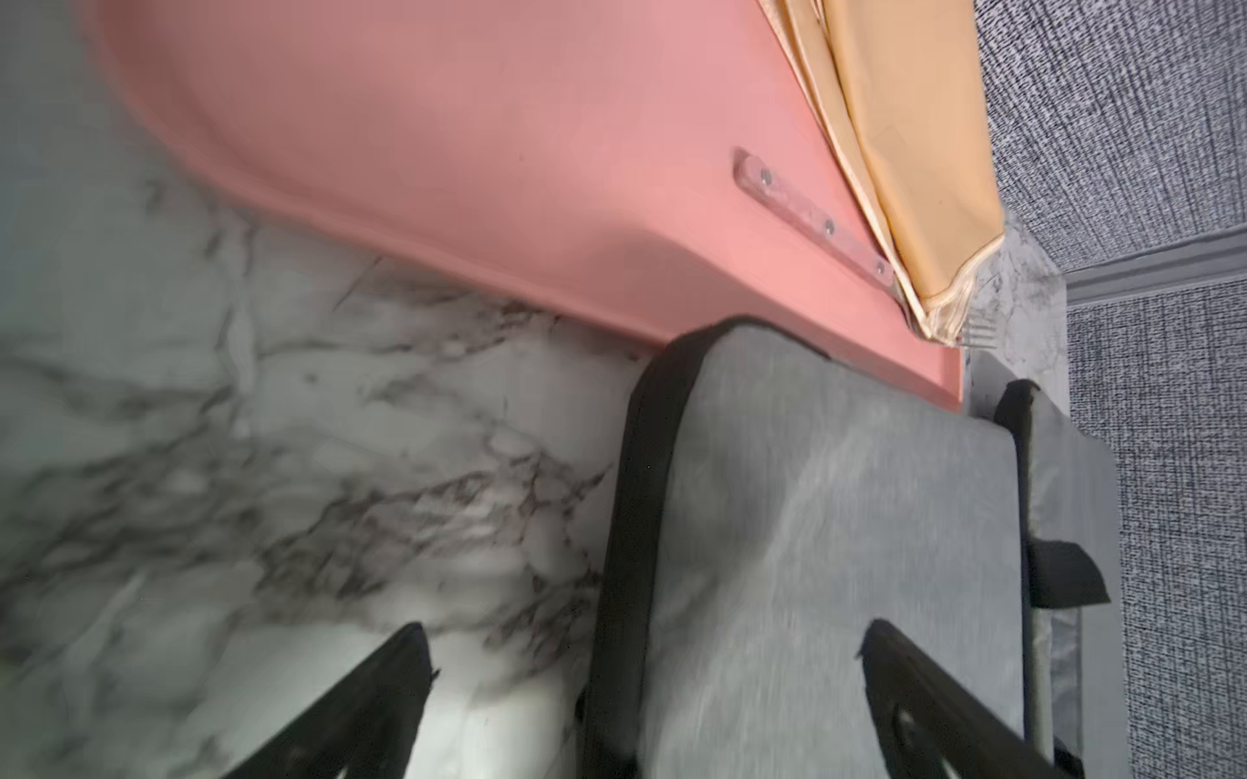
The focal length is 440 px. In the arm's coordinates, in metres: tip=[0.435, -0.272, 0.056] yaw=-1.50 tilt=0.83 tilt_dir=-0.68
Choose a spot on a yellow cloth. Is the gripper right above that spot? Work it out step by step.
Yellow cloth: at (885, 58)
Where the gripper would land: (540, 583)
Offset right in the picture ≈ 0.171 m
Offset up in the picture ≈ 0.223 m
Picture right, in the arm's axes = (cos(yaw), sin(yaw)) = (cos(-1.50), sin(-1.50)) = (0.071, -0.997)
Picture up, in the arm's axes = (-sin(yaw), cos(yaw)) = (0.997, 0.071)
Move = offset right × picture right + offset up × picture up = 0.171 × (0.071, -0.997) + 0.223 × (0.997, 0.071) = (0.234, -0.155) m
New position = tip + move = (0.435, -0.272) + (0.234, -0.155) = (0.669, -0.427) m
Length of the move = √(0.234² + (-0.155)²) = 0.281 m
Lined up (within 0.02 m)? 0.281 ≥ 0.02, so no
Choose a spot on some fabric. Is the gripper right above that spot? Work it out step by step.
Fabric: at (807, 542)
Where the gripper would land: (540, 583)
Offset right in the picture ≈ 0.062 m
Offset up in the picture ≈ 0.012 m
Picture right, in the arm's axes = (cos(yaw), sin(yaw)) = (cos(-1.50), sin(-1.50)) = (0.071, -0.997)
Picture up, in the arm's axes = (-sin(yaw), cos(yaw)) = (0.997, 0.071)
Move = offset right × picture right + offset up × picture up = 0.062 × (0.071, -0.997) + 0.012 × (0.997, 0.071) = (0.016, -0.061) m
New position = tip + move = (0.435, -0.272) + (0.016, -0.061) = (0.451, -0.333) m
Length of the move = √(0.016² + (-0.061)²) = 0.063 m
Lined up (within 0.02 m)? 0.063 ≥ 0.02, so no
